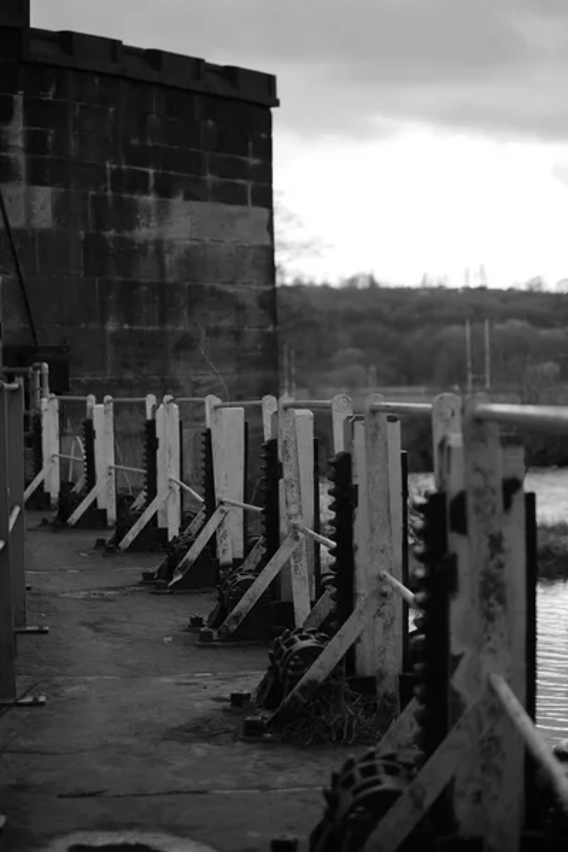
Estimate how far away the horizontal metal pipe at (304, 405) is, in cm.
825.0
